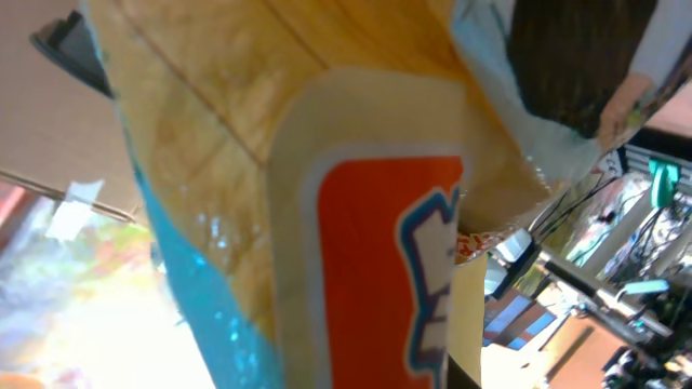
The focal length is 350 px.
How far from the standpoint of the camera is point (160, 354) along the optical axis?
1.01 meters

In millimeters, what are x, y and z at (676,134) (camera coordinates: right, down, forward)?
(299, -52, 312)

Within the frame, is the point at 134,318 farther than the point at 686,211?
No

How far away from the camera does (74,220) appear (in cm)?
74.8

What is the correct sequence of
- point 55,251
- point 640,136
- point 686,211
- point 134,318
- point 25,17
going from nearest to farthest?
point 640,136 < point 25,17 < point 55,251 < point 134,318 < point 686,211

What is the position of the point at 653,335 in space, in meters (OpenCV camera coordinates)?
(0.943, 0.433, 1.057)

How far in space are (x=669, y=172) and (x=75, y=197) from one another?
37.81 inches

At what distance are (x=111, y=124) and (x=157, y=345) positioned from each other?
0.64 metres

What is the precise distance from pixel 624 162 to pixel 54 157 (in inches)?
36.26

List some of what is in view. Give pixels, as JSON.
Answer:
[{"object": "snack bag", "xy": [357, 271]}]

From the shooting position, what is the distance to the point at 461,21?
6.5cm

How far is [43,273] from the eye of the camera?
75.8 centimetres

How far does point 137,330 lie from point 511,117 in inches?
43.84

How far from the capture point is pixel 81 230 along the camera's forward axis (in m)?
0.76

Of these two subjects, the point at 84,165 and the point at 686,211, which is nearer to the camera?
the point at 84,165

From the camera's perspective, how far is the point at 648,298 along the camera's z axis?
110.3cm

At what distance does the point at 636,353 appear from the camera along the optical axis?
40.96 inches

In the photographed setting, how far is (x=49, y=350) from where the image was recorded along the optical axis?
82.5cm
